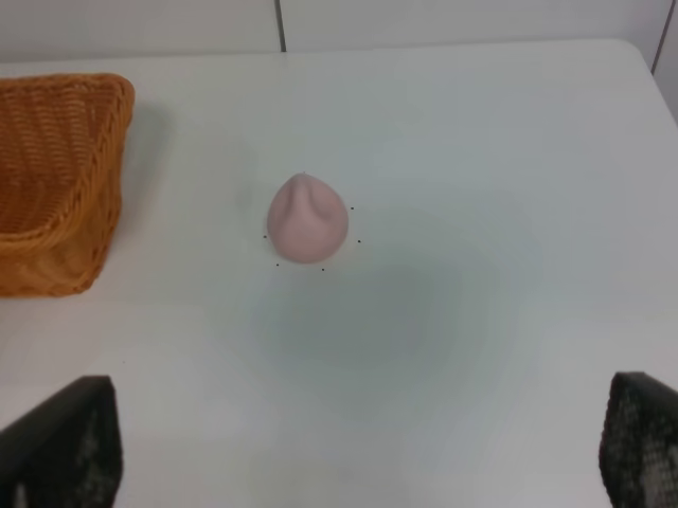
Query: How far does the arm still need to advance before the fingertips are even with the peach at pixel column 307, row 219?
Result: ~0.357 m
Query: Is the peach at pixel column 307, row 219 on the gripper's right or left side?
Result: left
